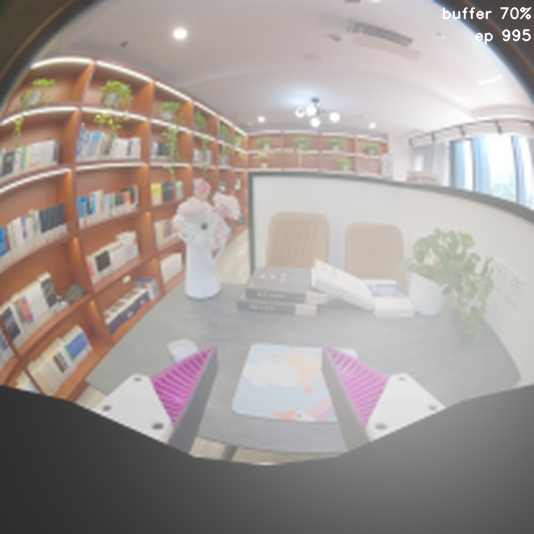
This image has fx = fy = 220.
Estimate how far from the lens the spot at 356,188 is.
1.46 metres
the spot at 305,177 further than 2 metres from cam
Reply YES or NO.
NO
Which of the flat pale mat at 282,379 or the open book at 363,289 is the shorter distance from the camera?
the flat pale mat
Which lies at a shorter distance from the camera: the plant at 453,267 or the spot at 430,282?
the plant at 453,267
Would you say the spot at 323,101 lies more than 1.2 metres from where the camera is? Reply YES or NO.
YES
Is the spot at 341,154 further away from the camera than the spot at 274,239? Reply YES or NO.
YES
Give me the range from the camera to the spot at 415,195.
1.13 metres
